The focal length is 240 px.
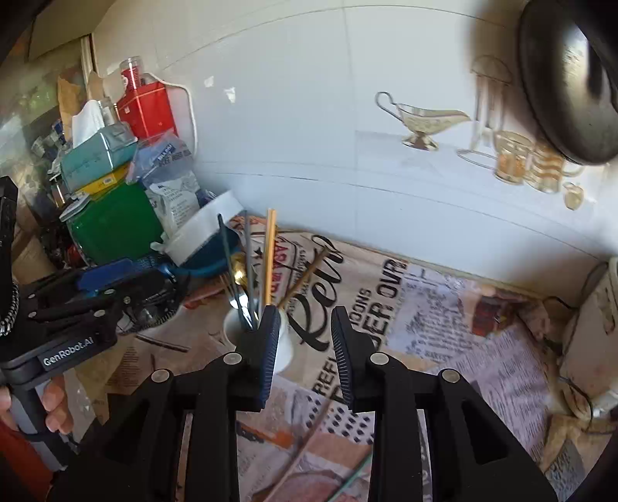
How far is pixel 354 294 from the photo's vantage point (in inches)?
16.69

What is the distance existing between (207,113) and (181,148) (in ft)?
0.299

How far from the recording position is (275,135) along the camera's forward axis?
1.231ft

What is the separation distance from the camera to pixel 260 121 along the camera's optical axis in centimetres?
36.8

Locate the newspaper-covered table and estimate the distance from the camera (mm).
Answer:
[444,309], 368 mm

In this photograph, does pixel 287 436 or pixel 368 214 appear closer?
pixel 287 436

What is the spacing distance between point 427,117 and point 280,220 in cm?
35.5

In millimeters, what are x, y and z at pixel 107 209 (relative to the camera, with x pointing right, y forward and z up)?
(-387, 352, 91)

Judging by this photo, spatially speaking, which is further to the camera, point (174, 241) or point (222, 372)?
point (174, 241)

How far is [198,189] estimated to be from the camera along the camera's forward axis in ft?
1.520

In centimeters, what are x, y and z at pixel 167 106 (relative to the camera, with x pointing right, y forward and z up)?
(-31.1, 40.8, 34.5)

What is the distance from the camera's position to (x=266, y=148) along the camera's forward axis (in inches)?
15.87

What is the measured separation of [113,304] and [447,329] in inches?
17.26

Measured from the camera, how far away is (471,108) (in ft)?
0.671

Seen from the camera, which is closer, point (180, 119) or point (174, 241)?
point (174, 241)

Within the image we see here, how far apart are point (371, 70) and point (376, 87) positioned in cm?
2.6

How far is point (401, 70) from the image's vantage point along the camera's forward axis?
0.717 feet

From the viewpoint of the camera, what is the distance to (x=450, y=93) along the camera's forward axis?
8.13 inches
